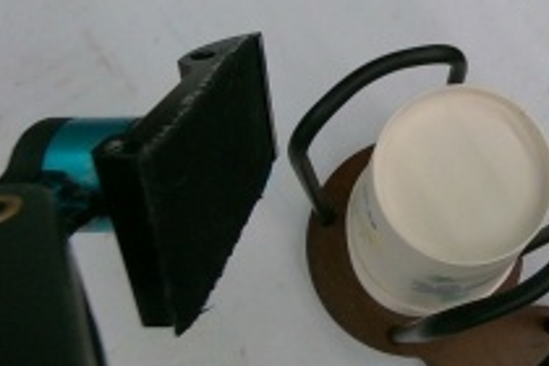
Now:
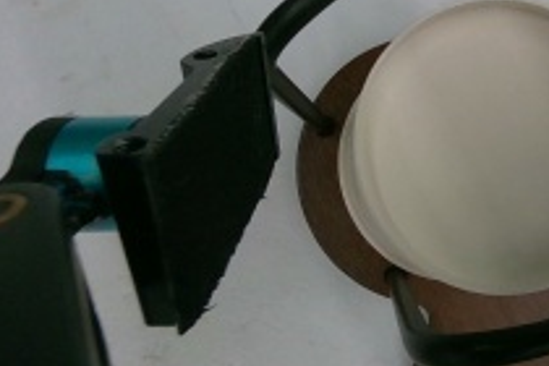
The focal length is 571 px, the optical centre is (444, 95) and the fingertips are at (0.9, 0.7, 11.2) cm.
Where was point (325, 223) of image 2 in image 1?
[336, 299]
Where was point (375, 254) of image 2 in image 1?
[380, 317]
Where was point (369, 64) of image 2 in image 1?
[360, 160]
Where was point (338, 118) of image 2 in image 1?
[337, 209]
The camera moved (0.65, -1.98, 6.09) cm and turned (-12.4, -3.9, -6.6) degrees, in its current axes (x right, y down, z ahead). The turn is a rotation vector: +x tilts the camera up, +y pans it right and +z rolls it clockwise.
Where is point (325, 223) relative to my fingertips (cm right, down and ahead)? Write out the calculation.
Match in image 1: (336, 299)
Lens distortion: small
Corrected for the turn = (336, 299) rotated by (12.4, 3.9, 6.6) degrees = (366, 156)
Shift in y = 156 - 223 = -67 px
Pixels from centre = 156 - 95 = 61 px
Depth = (focal length · move down - pixels from centre · move ahead) / shift = (571 · (-1.98) - 61 · 6.09) / (-67) = (-1130.58 - 371.49) / (-67) = -1502.07 / (-67) = 22.4 cm
Right of the camera = (x - centre x) · depth / focal length = (325 - 444) · 22.4 / 571 = -4.7 cm
Down from the camera = (y - centre y) · depth / focal length = (223 - 95) · 22.4 / 571 = 5.0 cm
Offset = (right, down, depth) - fingertips = (-4.7, 5.0, 22.4) - (0.9, 0.7, 11.2) = (-5.6, 4.3, 11.2) cm
Between the fingers? no
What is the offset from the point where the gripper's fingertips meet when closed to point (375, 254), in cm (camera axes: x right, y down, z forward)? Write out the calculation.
Match in image 1: (380, 317)
Lens distortion: small
Corrected for the turn = (380, 317) rotated by (12.4, 3.9, 6.6) degrees = (405, 177)
Shift in y = 177 - 254 = -77 px
Pixels from centre = 177 - 95 = 82 px
Depth = (focal length · move down - pixels from centre · move ahead) / shift = (571 · (-1.98) - 82 · 6.09) / (-77) = (-1130.58 - 499.38) / (-77) = -1629.96 / (-77) = 21.2 cm
Right of the camera = (x - centre x) · depth / focal length = (375 - 444) · 21.2 / 571 = -2.6 cm
Down from the camera = (y - centre y) · depth / focal length = (254 - 95) · 21.2 / 571 = 5.9 cm
Offset = (right, down, depth) - fingertips = (-2.6, 5.9, 21.2) - (0.9, 0.7, 11.2) = (-3.5, 5.2, 10.0) cm
Between the fingers? no
